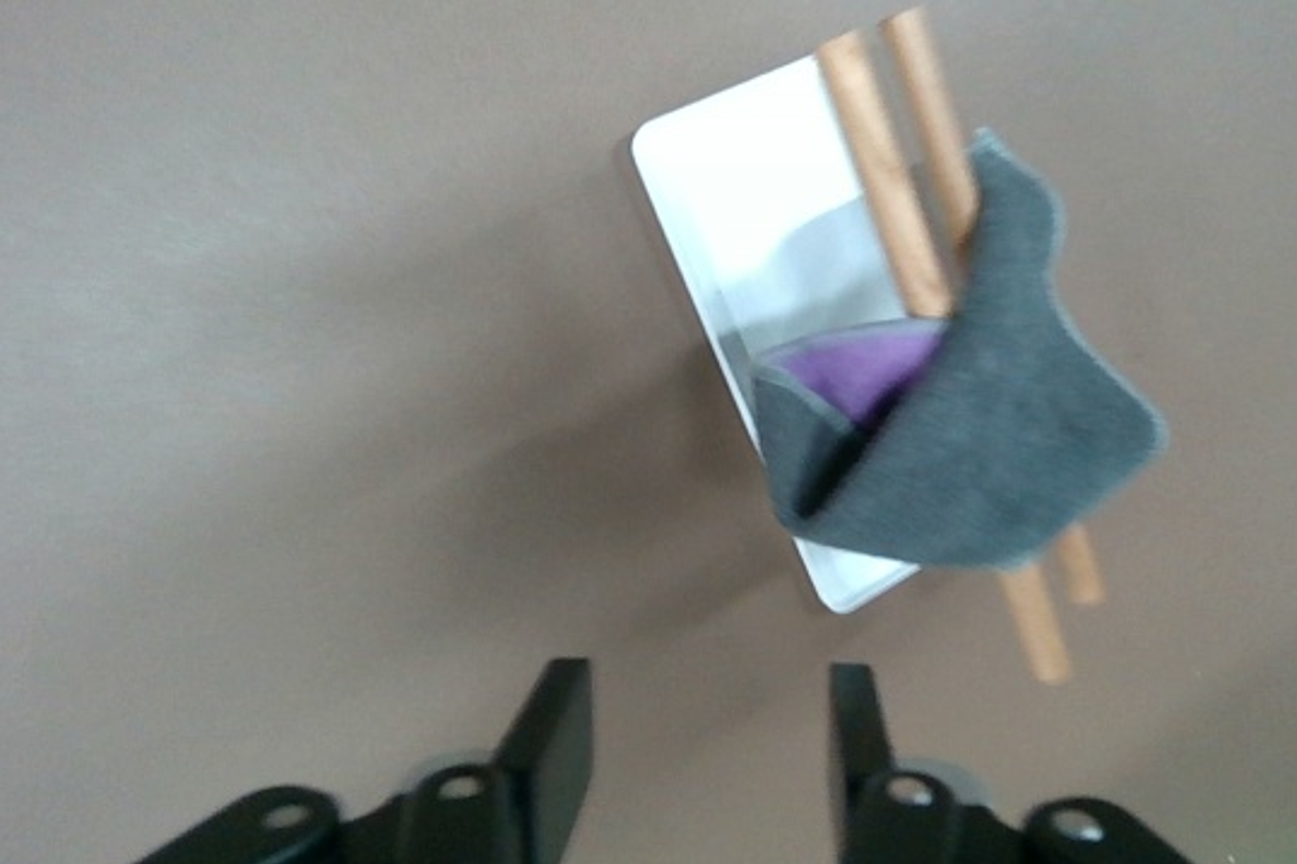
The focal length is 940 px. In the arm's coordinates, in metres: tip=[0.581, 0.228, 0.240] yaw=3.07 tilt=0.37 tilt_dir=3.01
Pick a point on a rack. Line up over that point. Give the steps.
Rack: at (739, 193)
Spot straight below the gripper: (532, 483)
Error right in the picture: about 0.093 m
Error up in the picture: about 0.121 m
Picture right, in the arm's axes = (cos(yaw), sin(yaw)) = (cos(3.07), sin(3.07)) = (-0.997, 0.072)
Picture up, in the arm's axes = (-sin(yaw), cos(yaw)) = (-0.072, -0.997)
Move = error right * picture right + error up * picture up = 0.093 * (-0.997, 0.072) + 0.121 * (-0.072, -0.997) = (-0.101, -0.114) m
Target = tip + move = (0.581, 0.228) + (-0.101, -0.114) = (0.480, 0.114) m
Length of the move = sqrt((-0.101)^2 + (-0.114)^2) = 0.152 m
Lined up before moving (within 0.02 m)? 0.152 >= 0.02, so no
